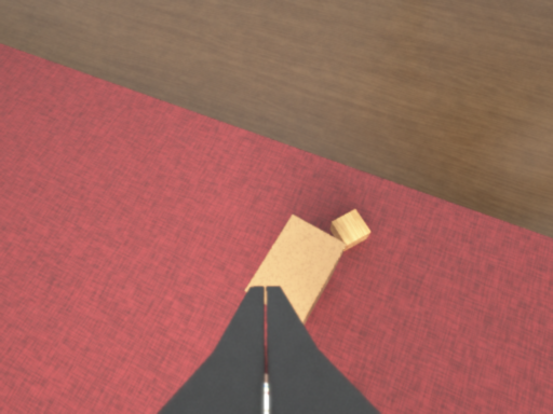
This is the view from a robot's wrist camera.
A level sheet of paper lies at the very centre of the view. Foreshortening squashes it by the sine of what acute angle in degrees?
69
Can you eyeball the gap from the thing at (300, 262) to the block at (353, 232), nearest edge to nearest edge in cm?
4
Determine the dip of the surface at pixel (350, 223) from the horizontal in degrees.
0
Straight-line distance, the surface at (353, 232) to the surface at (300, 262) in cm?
20
